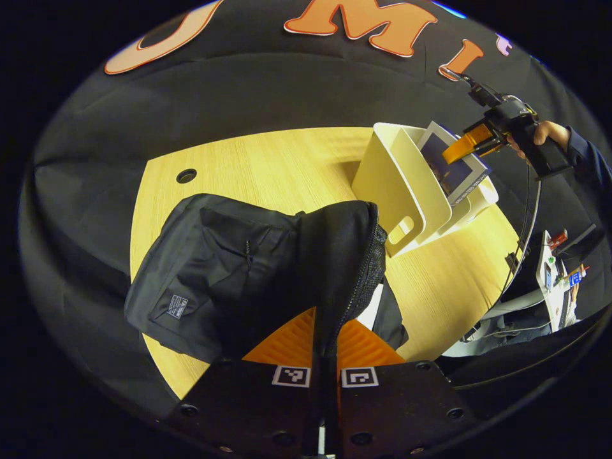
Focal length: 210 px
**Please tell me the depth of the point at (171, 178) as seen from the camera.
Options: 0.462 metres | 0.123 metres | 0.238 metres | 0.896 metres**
0.462 metres

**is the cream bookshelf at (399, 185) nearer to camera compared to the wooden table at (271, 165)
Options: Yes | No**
Yes

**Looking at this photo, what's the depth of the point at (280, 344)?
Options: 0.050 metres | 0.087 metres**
0.087 metres

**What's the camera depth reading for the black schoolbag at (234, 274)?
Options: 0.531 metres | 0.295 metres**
0.295 metres

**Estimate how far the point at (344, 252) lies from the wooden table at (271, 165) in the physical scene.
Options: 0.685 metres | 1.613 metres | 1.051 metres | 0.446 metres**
0.446 metres

